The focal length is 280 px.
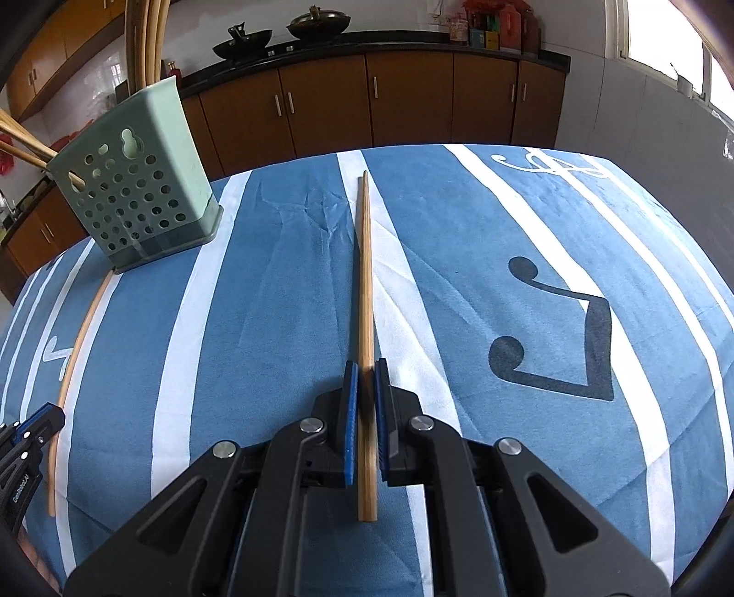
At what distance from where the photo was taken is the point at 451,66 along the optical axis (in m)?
0.945

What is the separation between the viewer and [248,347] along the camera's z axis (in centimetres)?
14.5

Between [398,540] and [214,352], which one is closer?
[398,540]

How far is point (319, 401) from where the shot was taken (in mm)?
96

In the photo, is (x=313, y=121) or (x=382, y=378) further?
(x=313, y=121)

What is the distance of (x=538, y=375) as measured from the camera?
0.396 ft

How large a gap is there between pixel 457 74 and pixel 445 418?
4.787 feet

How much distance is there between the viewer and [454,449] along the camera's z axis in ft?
0.218

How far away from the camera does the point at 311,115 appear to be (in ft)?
3.518

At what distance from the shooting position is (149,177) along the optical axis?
0.151 m

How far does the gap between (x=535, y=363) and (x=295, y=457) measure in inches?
4.81

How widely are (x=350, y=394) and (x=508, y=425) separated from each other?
0.075 metres

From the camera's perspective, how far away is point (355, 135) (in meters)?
1.191

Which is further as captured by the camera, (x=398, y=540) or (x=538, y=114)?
(x=538, y=114)

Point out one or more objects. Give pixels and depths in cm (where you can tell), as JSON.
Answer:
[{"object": "holder", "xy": [133, 183]}, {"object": "striped cloth", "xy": [458, 299], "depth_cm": 15.6}]

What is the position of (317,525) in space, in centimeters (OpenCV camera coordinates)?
(-2.0, 9.3, 8.7)

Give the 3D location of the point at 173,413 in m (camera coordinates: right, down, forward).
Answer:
(-0.106, 0.063, 0.119)

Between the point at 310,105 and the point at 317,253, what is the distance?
47.32 inches
